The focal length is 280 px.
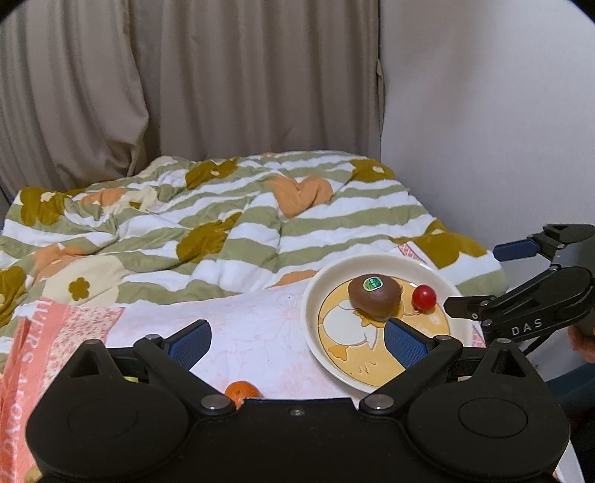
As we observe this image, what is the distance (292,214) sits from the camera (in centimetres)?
82.6

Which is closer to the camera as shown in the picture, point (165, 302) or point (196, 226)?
point (165, 302)

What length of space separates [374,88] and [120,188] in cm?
120.5

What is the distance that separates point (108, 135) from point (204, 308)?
1.099 metres

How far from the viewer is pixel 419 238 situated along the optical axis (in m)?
0.608

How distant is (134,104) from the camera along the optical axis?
35.23 inches

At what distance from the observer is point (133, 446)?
0.129 feet

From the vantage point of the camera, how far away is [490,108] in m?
0.589

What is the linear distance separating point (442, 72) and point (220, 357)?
1.067 m

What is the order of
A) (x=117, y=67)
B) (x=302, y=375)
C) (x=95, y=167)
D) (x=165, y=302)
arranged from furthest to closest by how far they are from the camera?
(x=95, y=167) > (x=117, y=67) > (x=165, y=302) > (x=302, y=375)

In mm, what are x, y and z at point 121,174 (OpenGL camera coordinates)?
(-861, 412, -1116)

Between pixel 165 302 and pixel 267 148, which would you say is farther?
pixel 267 148

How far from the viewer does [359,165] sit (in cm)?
106.3

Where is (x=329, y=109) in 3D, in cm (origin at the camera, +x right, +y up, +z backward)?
(16.5, 76.5, -126.4)

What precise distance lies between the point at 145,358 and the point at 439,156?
3.581ft

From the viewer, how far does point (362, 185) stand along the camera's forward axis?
0.951m

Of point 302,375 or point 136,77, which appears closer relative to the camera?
point 302,375

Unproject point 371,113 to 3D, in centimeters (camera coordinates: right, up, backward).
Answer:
(36.1, 71.0, -119.0)

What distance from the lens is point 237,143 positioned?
1.277m

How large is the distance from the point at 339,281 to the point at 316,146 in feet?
3.963

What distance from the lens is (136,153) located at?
104.3 cm

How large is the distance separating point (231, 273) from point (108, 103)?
0.993 metres

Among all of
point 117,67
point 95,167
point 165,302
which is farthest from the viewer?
point 95,167
